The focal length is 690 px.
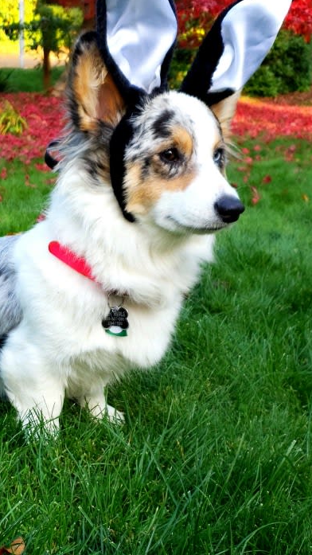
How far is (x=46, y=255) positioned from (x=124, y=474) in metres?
0.77

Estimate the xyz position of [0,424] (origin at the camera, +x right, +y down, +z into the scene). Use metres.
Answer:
(-0.54, 0.51, 2.34)

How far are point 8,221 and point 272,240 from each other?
1910mm

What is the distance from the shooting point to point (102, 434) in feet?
7.91

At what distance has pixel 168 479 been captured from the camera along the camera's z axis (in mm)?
2128

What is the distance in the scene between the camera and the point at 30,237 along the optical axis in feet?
8.16

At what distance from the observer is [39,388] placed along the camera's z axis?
2350 mm

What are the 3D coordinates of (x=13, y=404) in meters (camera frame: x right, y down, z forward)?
(-0.52, 0.47, 2.47)

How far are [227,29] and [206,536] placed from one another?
5.12 feet

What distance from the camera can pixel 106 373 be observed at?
2.46 metres

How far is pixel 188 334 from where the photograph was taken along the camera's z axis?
3.37 m

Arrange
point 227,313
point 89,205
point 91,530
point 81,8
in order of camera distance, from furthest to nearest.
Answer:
1. point 81,8
2. point 227,313
3. point 89,205
4. point 91,530

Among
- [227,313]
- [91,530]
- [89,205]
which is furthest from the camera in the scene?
[227,313]

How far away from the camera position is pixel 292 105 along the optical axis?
1325 cm

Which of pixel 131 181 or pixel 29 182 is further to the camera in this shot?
pixel 29 182

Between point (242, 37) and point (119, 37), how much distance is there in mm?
437

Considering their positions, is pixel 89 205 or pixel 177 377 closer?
pixel 89 205

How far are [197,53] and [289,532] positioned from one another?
5.03 ft

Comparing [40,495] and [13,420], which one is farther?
[13,420]

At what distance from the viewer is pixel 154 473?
221 cm

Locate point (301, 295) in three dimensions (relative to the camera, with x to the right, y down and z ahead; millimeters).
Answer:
(830, 101, 4006)

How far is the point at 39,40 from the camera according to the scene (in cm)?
1333

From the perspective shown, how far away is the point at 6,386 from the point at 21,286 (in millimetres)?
367
